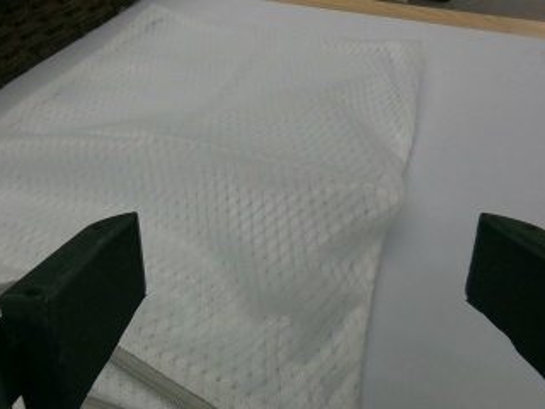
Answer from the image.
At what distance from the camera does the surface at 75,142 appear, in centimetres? 22.3 cm
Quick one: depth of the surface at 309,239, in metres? 0.172 m
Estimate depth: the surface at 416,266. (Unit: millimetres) 177 mm
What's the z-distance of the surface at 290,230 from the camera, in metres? 0.176 m
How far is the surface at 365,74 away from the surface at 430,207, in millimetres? 131 mm
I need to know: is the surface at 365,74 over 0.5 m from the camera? no
